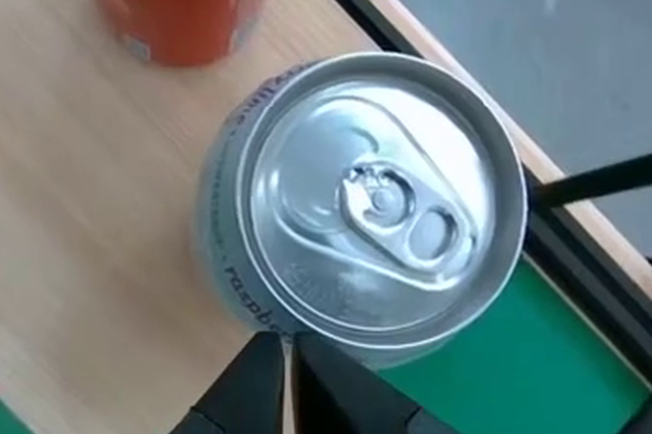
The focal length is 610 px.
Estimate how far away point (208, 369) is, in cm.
22.4
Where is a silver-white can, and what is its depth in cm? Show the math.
Location: (362, 214)
Opposite edges: (210, 152), (520, 253)
Apparent size = sqrt((520 - 210)^2 + (253 - 152)^2) = 326 px
True size ≈ 7.3 cm
Depth = focal length * true size / apparent size = 610 * 7.3 / 326 = 13.7 cm
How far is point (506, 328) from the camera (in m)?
0.284
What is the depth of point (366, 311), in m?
0.128
